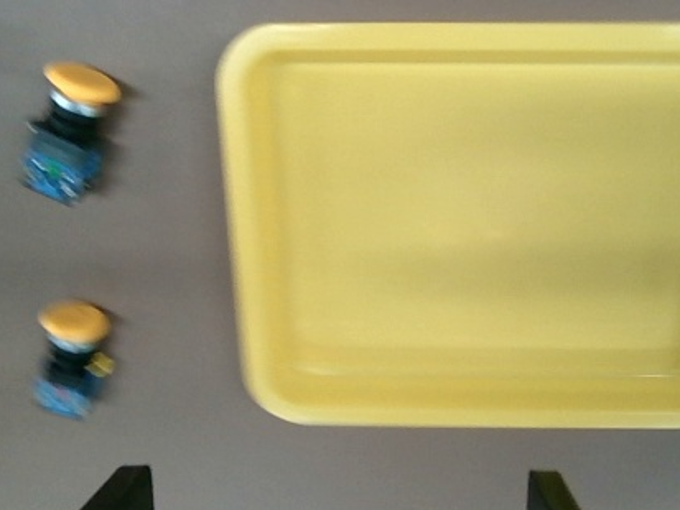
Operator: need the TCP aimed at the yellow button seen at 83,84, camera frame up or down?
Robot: up
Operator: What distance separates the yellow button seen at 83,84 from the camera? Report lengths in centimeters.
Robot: roughly 36.0 centimeters
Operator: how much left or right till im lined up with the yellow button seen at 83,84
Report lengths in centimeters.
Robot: left 16.1 centimeters
